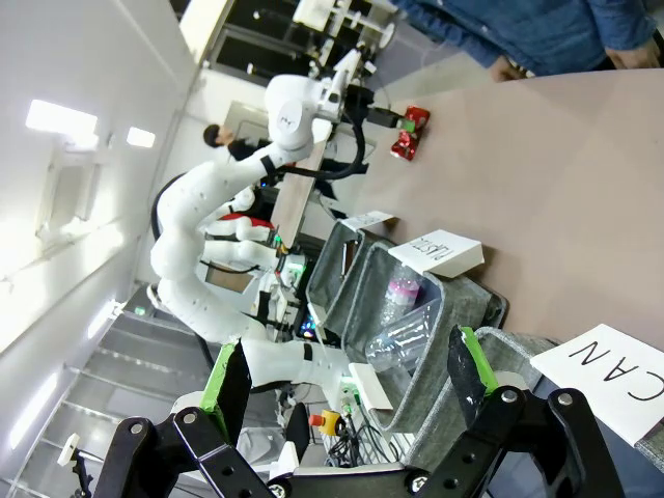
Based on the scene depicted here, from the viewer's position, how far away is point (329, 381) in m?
0.991

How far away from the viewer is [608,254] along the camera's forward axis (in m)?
0.296

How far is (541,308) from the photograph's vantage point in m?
0.378

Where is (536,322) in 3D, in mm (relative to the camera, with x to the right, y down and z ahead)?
(240, 70, 380)

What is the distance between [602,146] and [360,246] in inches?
17.13

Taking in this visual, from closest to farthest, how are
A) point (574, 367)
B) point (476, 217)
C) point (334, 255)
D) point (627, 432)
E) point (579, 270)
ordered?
point (627, 432) < point (574, 367) < point (579, 270) < point (476, 217) < point (334, 255)

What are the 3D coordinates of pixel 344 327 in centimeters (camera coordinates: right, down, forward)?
(3.6, 12.2, 68.4)

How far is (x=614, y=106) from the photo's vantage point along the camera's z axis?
11.67 inches

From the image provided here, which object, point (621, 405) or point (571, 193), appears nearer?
point (621, 405)

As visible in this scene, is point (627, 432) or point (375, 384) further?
point (375, 384)

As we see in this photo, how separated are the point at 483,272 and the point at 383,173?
555 mm

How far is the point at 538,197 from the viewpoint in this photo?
16.33 inches

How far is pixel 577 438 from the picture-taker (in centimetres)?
7.4

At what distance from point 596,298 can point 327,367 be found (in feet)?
2.506

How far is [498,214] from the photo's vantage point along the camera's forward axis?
494 mm

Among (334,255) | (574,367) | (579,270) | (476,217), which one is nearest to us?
(574,367)

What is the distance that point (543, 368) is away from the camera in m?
0.233

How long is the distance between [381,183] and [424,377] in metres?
0.673

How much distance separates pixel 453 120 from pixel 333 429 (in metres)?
0.902

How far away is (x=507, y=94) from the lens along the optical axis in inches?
19.99

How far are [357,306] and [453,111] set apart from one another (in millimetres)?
424

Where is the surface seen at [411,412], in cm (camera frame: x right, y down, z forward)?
(10.8, 18.9, 43.9)

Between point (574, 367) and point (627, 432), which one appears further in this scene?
point (574, 367)
